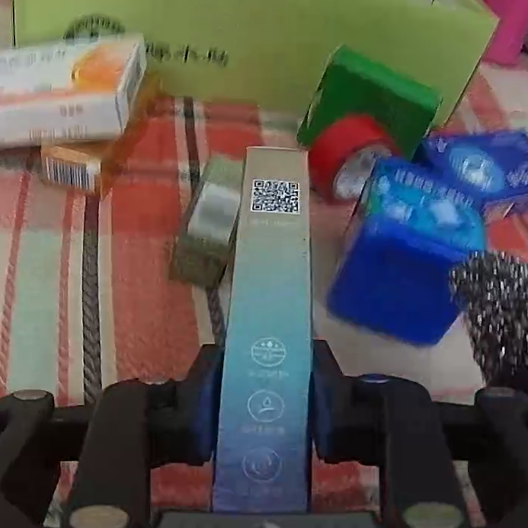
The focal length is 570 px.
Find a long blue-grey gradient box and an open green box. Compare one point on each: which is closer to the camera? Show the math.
Long blue-grey gradient box: pixel (268, 311), depth: about 14.2 cm
Open green box: pixel (241, 5), depth: about 28.6 cm
Comparison: 14.2 < 28.6
Answer: long blue-grey gradient box
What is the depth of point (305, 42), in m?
0.309
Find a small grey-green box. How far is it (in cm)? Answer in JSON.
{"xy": [209, 226], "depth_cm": 23.1}
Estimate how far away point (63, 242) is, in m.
0.235
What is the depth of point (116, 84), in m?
0.238
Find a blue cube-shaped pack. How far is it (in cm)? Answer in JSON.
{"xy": [394, 265], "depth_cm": 21.9}
